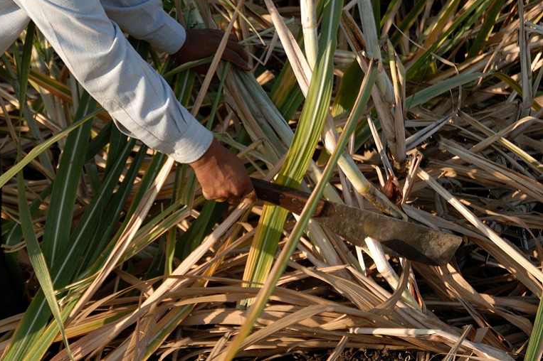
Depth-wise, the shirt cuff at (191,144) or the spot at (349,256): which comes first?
It's the shirt cuff at (191,144).
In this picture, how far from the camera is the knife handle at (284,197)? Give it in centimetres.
233.1 centimetres.
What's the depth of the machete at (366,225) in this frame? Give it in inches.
93.6 inches.
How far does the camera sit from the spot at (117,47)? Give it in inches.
The depth is 82.7 inches.
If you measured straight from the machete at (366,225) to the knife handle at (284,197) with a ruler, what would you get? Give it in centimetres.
Approximately 21.4 centimetres.
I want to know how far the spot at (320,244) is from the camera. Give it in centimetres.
Maybe 256.3 centimetres.
